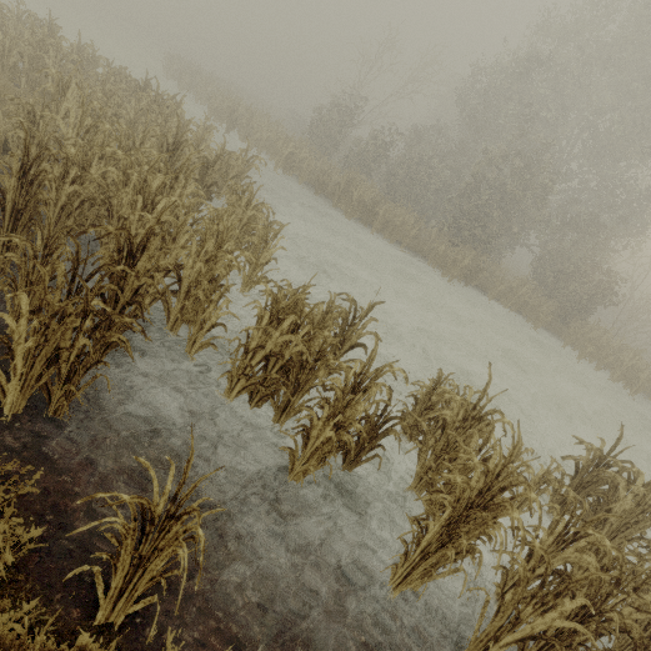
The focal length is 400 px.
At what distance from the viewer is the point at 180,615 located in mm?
3146

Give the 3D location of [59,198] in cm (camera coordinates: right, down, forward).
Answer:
(-352, -172, 548)

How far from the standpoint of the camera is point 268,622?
3.38m

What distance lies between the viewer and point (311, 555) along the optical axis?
4.06 m

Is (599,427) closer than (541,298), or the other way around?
(599,427)

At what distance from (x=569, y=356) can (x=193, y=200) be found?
1856 centimetres

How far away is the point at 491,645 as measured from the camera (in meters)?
3.37

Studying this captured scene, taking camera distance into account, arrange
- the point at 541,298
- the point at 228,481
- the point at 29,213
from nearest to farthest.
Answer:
the point at 228,481 < the point at 29,213 < the point at 541,298

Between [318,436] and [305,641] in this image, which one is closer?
[305,641]

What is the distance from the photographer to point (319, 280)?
1059 centimetres

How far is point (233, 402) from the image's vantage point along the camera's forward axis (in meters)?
5.30

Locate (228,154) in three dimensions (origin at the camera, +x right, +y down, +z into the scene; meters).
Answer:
(-2.64, -4.73, 10.90)

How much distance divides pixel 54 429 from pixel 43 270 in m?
1.59

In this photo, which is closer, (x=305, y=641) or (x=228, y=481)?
(x=305, y=641)

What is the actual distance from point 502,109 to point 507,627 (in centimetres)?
2398

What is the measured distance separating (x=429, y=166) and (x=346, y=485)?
2238 cm

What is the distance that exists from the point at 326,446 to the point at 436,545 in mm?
1393

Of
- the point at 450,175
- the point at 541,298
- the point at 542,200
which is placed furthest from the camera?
the point at 450,175

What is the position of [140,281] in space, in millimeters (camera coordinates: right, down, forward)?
(-1786, -444, 4006)

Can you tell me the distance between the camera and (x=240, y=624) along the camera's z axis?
3.28 m

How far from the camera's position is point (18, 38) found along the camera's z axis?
10.1 metres

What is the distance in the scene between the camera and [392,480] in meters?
5.59
